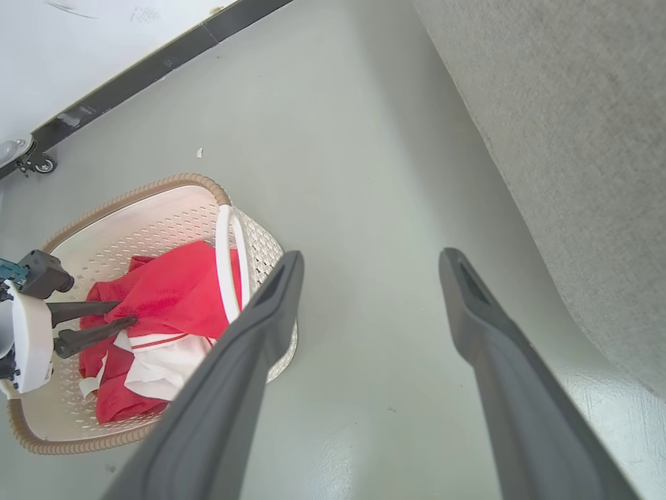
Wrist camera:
1. Which one is more in the foreground, the dark baseboard at column 137, row 77 or the basket at column 137, row 198?
Looks like the basket.
2. Could you estimate how far pixel column 664, row 46 is from the camera? No need to be exact.
Depth: 9 centimeters.
3. Depth estimate for pixel column 386, row 282, please. No need to be exact.
Around 39 centimeters.
